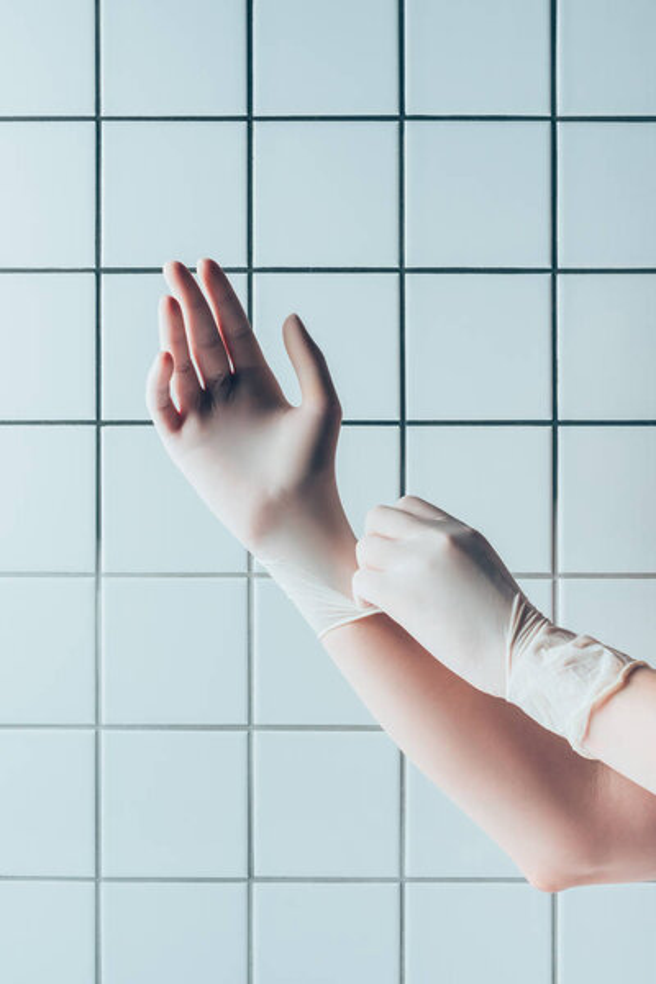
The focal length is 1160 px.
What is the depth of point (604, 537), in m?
0.891
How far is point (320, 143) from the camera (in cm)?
88.7
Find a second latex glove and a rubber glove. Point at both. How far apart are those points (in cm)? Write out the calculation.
Second latex glove: at (481, 617), depth ≈ 63.9 cm
Rubber glove: at (255, 440), depth ≈ 70.2 cm
Gap in the image plane ≈ 16.4 cm
Depth gap = 70.2 − 63.9 = 6.3 cm
Distance = √(gap in the image plane² + depth gap²) = √(16.4² + 6.3²) = 17.6 cm
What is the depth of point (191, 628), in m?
0.898
